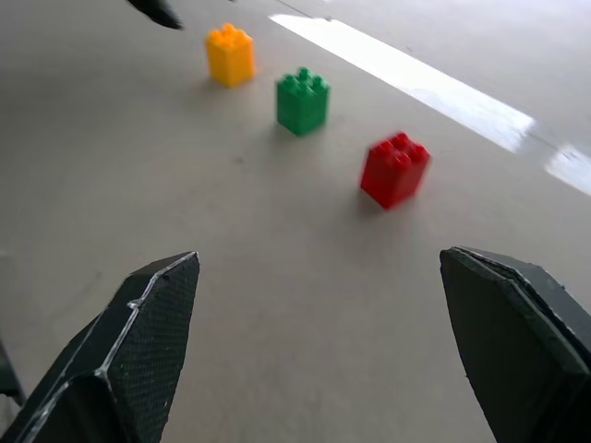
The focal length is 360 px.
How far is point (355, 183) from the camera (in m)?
0.261
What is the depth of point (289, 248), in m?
0.226
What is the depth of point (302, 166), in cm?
27.2
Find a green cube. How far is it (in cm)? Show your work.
Location: (302, 92)
Opposite edges: (302, 67), (302, 134)
Size in the image = 134 - 67 = 67 px
Physical size: about 5.0 cm
Depth = focal length * physical size / size in the image = 360 * 5.0 / 67 = 26.9 cm
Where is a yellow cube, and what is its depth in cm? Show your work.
Location: (228, 45)
Opposite edges: (208, 58), (252, 51)
Size in the image = sqrt((252 - 208)^2 + (58 - 51)^2) = 45 px
Physical size: about 4.0 cm
Depth = focal length * physical size / size in the image = 360 * 4.0 / 45 = 32.0 cm
